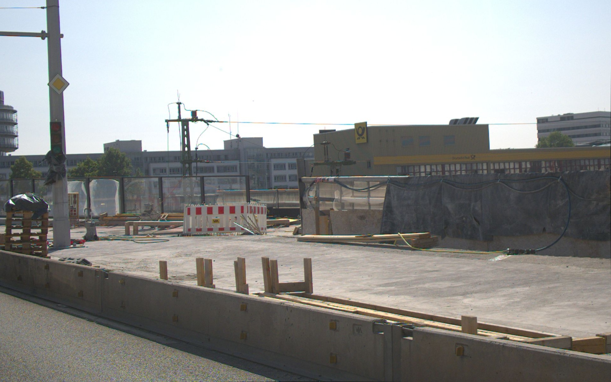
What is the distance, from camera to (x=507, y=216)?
68.8ft

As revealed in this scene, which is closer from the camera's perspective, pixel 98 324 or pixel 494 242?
pixel 98 324

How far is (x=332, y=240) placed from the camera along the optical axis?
937 inches

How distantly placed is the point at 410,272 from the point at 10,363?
8.77 m

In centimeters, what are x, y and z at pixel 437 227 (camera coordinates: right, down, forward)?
(282, 84, 2290)

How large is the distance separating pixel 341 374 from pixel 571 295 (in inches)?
252

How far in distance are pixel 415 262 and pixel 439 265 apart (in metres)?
0.88

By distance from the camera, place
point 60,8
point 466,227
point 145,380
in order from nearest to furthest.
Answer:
point 145,380
point 466,227
point 60,8

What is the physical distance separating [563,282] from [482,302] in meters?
1.93

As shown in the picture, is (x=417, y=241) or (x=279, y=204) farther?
(x=279, y=204)

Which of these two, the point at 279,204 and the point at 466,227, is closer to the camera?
the point at 466,227

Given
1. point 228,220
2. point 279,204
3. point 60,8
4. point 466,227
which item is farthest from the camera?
point 279,204

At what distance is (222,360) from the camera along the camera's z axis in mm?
9481

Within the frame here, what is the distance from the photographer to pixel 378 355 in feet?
24.9

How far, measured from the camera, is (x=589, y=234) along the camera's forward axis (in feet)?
62.3

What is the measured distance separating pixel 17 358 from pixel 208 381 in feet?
7.34

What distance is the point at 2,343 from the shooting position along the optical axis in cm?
1077

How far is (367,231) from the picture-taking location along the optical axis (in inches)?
1001

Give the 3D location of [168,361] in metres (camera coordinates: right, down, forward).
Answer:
(-1.17, 1.51, 9.47)

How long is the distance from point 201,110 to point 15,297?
151 ft

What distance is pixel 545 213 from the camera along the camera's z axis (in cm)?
1994

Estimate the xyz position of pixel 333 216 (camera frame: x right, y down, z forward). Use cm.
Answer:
(76, 73, 2727)

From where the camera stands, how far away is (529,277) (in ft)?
51.7
